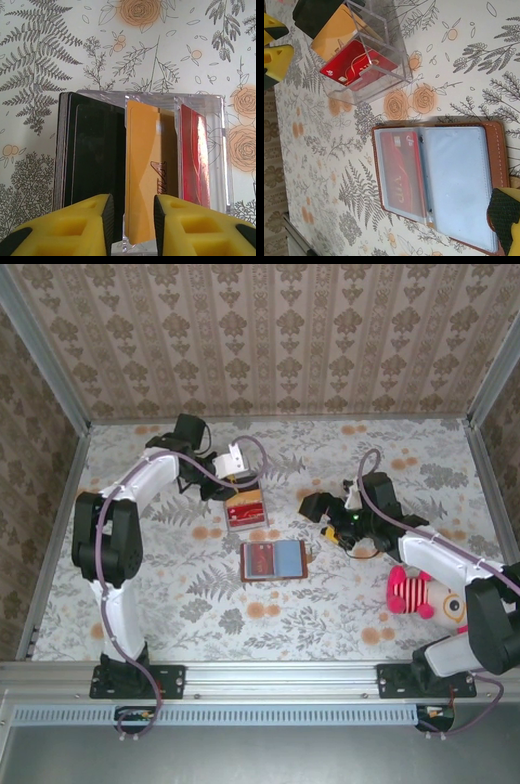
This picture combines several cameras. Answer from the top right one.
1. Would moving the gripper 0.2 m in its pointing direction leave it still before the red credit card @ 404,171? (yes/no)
no
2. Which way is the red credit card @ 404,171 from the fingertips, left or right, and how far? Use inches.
right 1.3 in
